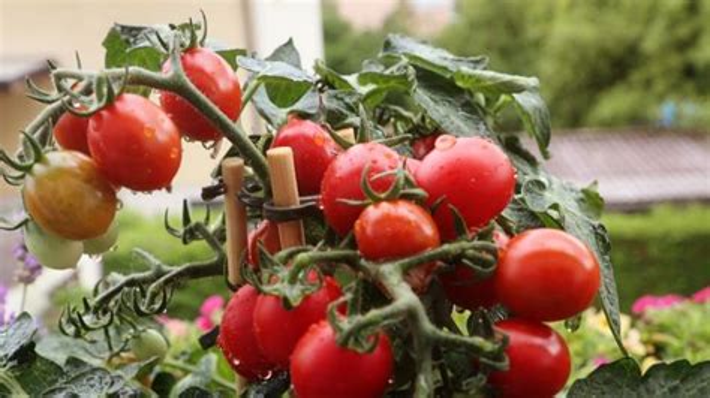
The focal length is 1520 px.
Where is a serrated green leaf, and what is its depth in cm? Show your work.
Position in the image: (430, 56)
Edges: (384, 45), (484, 68)
Span in pixels = √((484 - 384)² + (68 - 45)²) = 103 px
Real span ≈ 4.5 cm
Depth = focal length × real span / span in pixels = 1520 × 4.5 / 103 = 66.4 cm
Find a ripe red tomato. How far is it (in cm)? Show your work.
Position in the image: (466, 181)
Edges: (447, 135), (484, 225)
Span in pixels = √((484 - 447)² + (225 - 135)²) = 97 px
Real span ≈ 3.2 cm
Depth = focal length × real span / span in pixels = 1520 × 3.2 / 97 = 50.1 cm
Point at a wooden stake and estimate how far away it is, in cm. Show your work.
Position in the image: (234, 217)
Edges: (232, 157), (235, 285)
Span in pixels = √((235 - 232)² + (285 - 157)²) = 128 px
Real span ≈ 4.8 cm
Depth = focal length × real span / span in pixels = 1520 × 4.8 / 128 = 57.0 cm
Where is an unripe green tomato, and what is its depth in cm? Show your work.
Position in the image: (51, 247)
Edges: (24, 234), (78, 261)
Span in pixels = √((78 - 24)² + (261 - 234)²) = 60 px
Real span ≈ 2.1 cm
Depth = focal length × real span / span in pixels = 1520 × 2.1 / 60 = 53.2 cm
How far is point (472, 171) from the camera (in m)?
0.51
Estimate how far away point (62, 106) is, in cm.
51.6
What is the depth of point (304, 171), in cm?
56.3
